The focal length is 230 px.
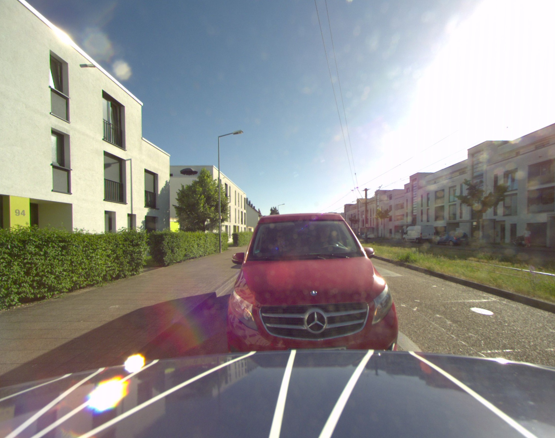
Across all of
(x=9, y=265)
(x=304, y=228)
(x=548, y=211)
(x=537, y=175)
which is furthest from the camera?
(x=537, y=175)

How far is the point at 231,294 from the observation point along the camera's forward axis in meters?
2.61

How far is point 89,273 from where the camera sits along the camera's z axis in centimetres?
617

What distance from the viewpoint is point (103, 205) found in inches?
454

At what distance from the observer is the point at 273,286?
2472 millimetres

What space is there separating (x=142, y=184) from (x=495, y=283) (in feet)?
54.4

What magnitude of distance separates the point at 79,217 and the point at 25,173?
7.74 feet

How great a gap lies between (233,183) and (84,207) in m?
25.9

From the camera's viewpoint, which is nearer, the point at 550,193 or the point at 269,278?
the point at 269,278

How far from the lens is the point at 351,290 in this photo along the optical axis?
2.31 m

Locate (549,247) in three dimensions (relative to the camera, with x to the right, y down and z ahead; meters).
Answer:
(23.49, 2.42, 17.88)

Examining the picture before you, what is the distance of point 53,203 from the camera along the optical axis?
30.4 ft

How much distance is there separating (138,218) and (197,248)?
387cm

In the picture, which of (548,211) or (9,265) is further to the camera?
(548,211)

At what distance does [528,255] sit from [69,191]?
24.9 meters

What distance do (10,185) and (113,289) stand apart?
16.5 feet

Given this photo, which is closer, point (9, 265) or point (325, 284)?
point (325, 284)

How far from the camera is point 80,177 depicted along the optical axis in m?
10.4

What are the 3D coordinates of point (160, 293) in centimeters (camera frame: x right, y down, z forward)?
(-306, 199, 617)

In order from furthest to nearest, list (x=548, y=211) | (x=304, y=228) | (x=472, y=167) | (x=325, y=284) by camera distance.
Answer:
(x=472, y=167), (x=548, y=211), (x=304, y=228), (x=325, y=284)

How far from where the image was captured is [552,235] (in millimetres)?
17870

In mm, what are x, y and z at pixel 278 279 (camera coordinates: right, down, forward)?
(26, 704, 2622)

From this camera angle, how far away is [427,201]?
1599 inches
